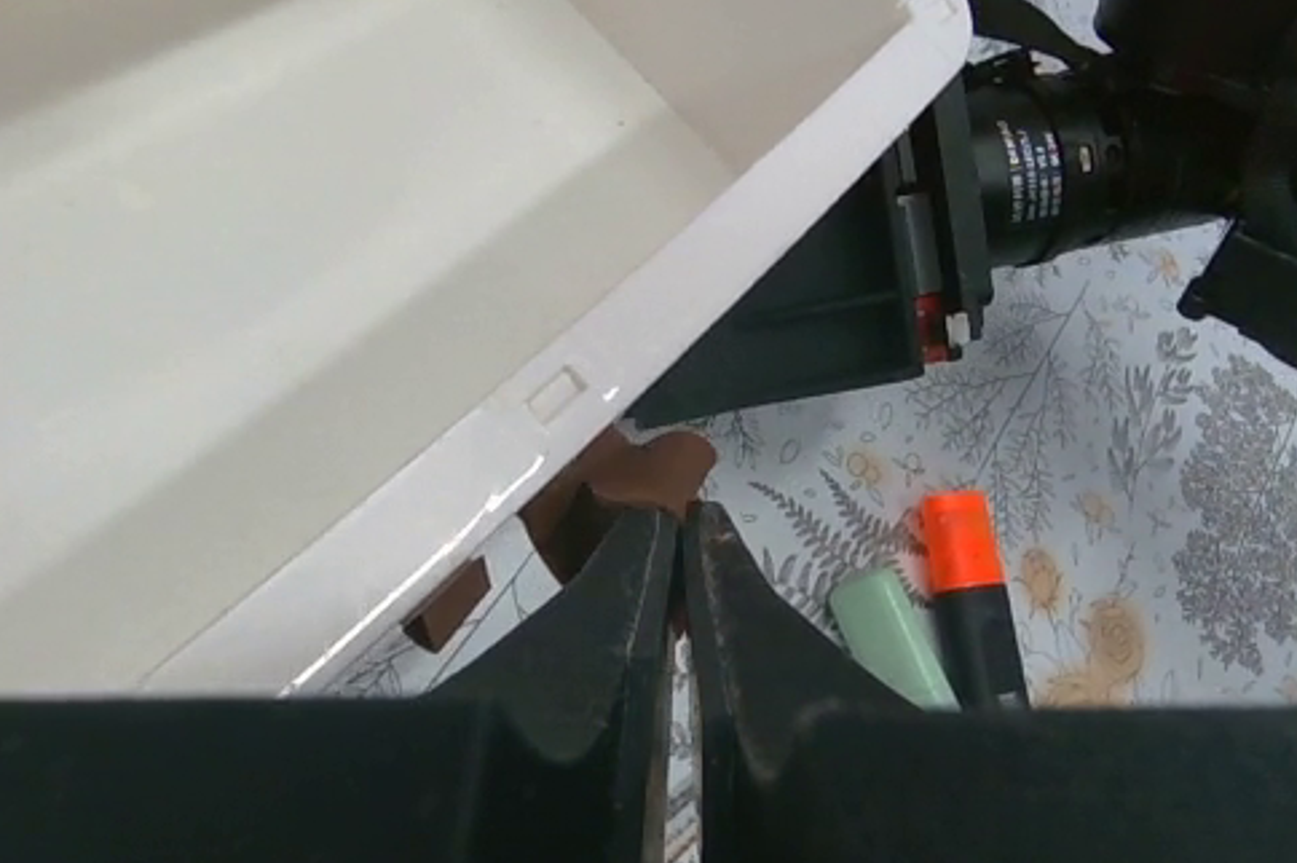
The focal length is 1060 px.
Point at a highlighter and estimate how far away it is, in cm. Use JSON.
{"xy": [968, 582], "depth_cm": 34.7}
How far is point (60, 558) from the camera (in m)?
0.175
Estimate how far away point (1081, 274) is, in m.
0.454
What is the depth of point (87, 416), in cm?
18.3
